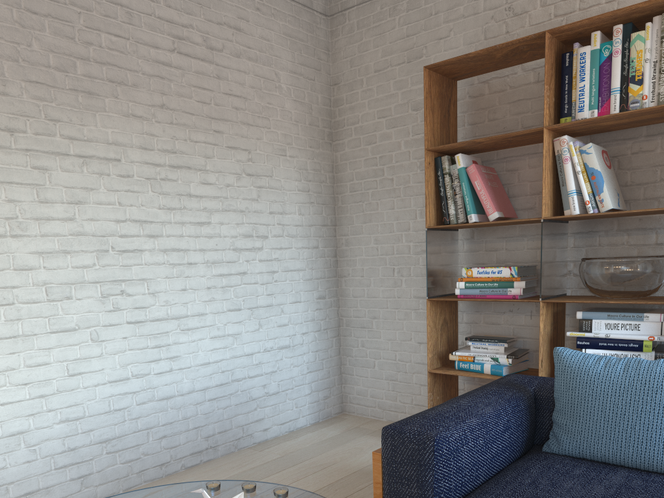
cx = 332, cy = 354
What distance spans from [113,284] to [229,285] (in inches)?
29.4

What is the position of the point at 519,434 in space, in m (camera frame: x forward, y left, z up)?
(2.14, -0.71, -0.30)

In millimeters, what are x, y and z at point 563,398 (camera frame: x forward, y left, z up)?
(2098, -860, -164)

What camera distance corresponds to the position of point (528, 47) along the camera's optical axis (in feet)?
9.18

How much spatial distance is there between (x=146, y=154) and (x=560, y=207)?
217cm

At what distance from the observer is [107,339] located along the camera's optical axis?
2.87 metres

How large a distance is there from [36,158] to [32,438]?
4.19 feet

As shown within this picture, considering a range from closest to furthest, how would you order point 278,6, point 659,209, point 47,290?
1. point 659,209
2. point 47,290
3. point 278,6

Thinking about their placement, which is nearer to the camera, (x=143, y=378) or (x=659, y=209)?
(x=659, y=209)

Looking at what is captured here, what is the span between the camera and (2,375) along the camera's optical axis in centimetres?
251

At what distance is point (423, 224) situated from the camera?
12.0 ft

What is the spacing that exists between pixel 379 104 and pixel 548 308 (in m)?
1.84

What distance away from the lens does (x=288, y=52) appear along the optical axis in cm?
365

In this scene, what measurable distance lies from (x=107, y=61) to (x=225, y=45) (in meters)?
0.79

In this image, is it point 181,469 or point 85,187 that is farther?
point 181,469

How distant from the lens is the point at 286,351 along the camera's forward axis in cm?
384

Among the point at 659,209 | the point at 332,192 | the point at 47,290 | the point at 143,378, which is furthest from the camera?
the point at 332,192

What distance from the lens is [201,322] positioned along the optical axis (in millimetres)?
3300

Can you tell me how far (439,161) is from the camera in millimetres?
3159

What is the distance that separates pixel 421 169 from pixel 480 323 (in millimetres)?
1055

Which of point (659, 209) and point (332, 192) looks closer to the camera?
point (659, 209)

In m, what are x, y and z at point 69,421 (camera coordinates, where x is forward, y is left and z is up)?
(2.76, 1.28, -0.33)

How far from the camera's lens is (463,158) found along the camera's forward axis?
3.09 metres
